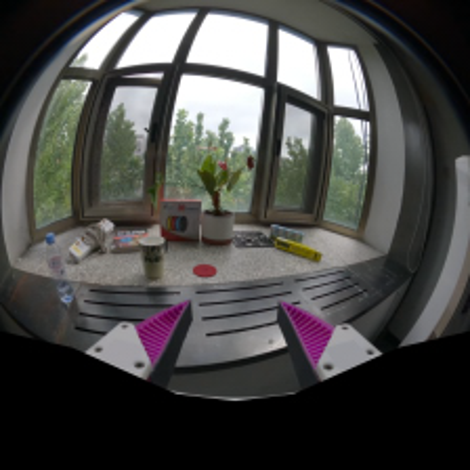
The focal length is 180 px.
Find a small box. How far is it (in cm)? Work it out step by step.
Position in the image: (179, 221)
Opposite edges: (160, 220), (198, 220)
Size in pixels = 198 - 160 = 38 px
True size ≈ 19.4 cm
Depth = focal length × true size / size in pixels = 180 × 19.4 / 38 = 91.9 cm
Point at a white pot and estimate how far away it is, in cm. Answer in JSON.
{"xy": [217, 229], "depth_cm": 89.5}
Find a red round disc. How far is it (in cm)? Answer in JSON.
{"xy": [202, 269], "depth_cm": 67.9}
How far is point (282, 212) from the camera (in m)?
1.373
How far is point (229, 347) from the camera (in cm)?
36.8
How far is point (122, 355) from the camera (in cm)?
6.2
